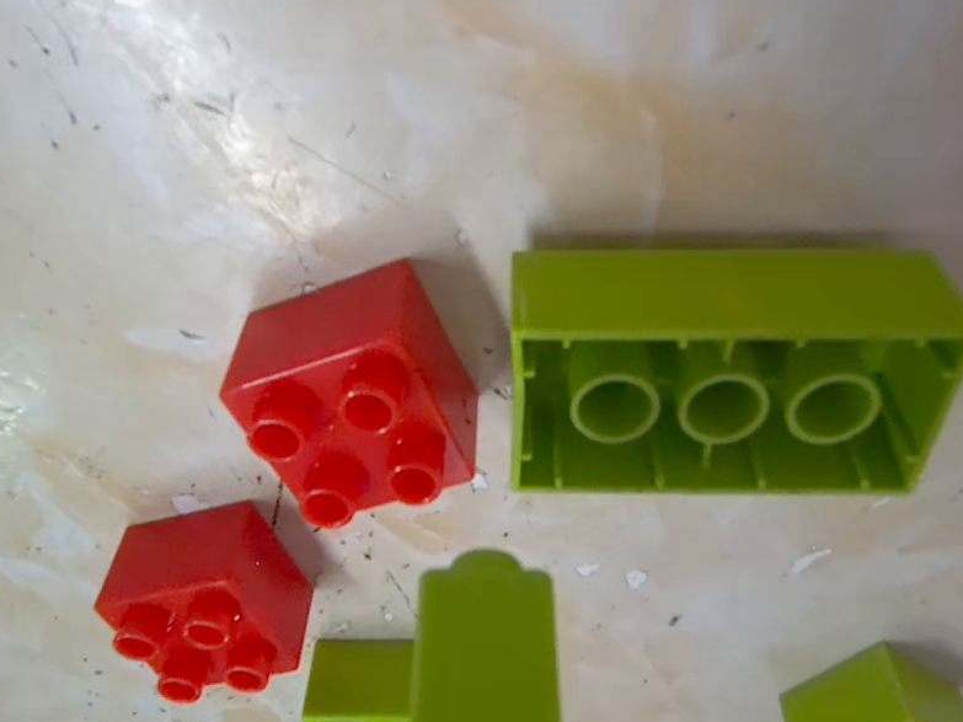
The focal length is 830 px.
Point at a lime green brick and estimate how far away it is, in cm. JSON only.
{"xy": [736, 368], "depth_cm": 12.0}
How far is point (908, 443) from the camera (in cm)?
12.7
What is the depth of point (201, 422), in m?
0.161
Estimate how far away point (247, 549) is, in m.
0.169
